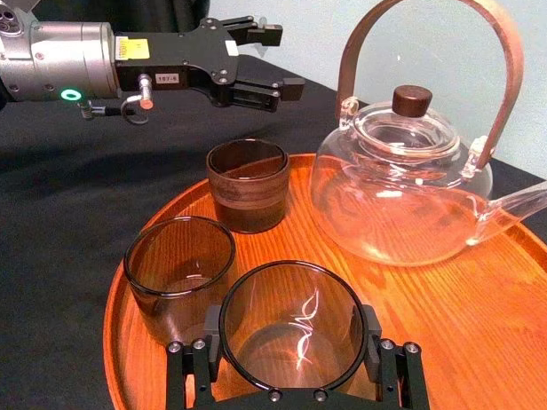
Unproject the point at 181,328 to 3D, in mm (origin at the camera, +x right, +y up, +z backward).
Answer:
(-54, -74, -206)

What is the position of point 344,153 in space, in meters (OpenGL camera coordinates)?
(0.056, 0.040, -0.274)

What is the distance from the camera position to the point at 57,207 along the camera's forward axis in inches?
13.96

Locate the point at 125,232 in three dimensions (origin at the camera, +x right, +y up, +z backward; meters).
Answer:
(-0.136, -0.025, -0.323)

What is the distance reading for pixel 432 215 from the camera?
24.5cm

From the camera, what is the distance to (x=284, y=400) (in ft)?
0.396

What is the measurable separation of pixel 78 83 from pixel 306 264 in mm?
226

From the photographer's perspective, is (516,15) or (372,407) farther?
(516,15)

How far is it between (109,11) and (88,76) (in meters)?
0.745

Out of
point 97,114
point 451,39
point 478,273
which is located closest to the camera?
point 478,273

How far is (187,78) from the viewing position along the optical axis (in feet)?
0.977

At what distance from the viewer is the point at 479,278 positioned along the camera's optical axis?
267 millimetres

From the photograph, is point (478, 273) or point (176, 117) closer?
point (478, 273)

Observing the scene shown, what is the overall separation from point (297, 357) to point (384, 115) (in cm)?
18.5

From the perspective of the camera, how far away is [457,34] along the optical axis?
41.7 centimetres

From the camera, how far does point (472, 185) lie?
24.4 centimetres

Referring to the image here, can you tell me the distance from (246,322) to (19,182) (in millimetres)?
351

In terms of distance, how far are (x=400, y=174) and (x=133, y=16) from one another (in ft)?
2.944

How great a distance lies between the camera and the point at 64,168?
41.6 cm

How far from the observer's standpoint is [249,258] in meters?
0.290

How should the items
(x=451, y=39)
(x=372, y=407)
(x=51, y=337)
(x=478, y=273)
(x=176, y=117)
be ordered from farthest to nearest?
(x=176, y=117) > (x=451, y=39) > (x=478, y=273) > (x=51, y=337) > (x=372, y=407)

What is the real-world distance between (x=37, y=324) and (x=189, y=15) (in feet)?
2.778

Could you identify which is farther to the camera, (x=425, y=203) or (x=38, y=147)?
(x=38, y=147)
